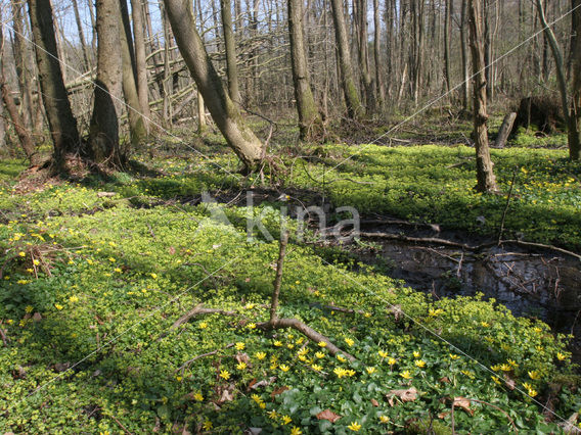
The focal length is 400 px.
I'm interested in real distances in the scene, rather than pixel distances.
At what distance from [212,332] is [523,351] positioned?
2.45 m

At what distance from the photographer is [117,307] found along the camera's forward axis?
3.71 metres

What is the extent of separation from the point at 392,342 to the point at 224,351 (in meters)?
1.30

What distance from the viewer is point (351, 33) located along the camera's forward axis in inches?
1093

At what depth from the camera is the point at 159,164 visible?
10.1 m

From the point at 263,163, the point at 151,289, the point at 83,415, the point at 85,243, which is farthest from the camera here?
the point at 263,163

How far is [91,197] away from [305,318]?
5.24m

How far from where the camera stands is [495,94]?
68.2 ft

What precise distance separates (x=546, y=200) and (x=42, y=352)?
6783mm

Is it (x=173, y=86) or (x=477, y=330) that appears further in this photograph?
(x=173, y=86)

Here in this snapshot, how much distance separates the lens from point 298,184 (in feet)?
25.6

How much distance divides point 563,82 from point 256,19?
46.3 ft

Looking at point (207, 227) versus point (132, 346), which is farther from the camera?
point (207, 227)

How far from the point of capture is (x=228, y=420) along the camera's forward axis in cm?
245

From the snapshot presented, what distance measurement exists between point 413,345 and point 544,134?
1148 centimetres

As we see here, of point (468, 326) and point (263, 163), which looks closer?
point (468, 326)

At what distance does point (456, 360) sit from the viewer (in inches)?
116

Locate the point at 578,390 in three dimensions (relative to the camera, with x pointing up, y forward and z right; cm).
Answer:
(-114, 271, 189)

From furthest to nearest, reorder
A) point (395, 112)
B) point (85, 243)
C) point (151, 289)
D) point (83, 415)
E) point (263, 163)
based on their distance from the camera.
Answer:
point (395, 112), point (263, 163), point (85, 243), point (151, 289), point (83, 415)

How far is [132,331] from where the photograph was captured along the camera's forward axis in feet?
11.1

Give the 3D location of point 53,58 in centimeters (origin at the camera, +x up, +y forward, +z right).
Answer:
(338, 840, -504)

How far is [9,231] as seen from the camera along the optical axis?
5157mm

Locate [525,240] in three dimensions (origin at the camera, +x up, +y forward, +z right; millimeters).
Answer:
(-297, 5272, 3016)
